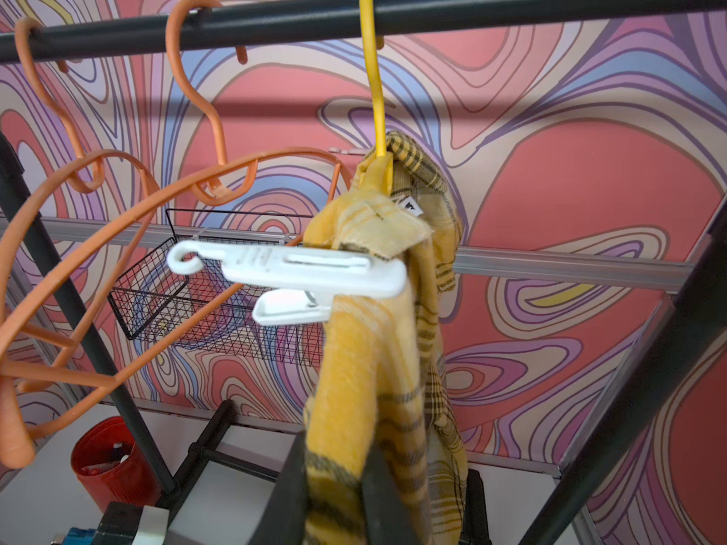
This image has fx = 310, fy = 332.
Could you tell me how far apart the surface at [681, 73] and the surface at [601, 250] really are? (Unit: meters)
~0.205 m
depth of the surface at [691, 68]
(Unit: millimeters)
~375 mm
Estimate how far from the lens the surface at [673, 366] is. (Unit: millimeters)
~215 mm
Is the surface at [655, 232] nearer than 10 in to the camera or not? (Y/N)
N
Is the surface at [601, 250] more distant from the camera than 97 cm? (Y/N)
N
